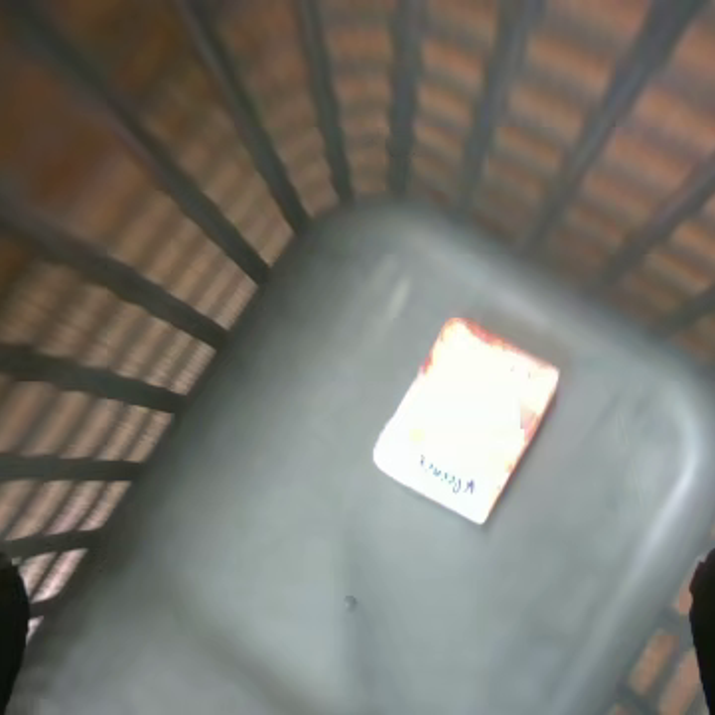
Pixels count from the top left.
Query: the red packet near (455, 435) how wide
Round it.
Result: 6 cm
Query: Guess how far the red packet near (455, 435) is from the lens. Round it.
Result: 30 cm
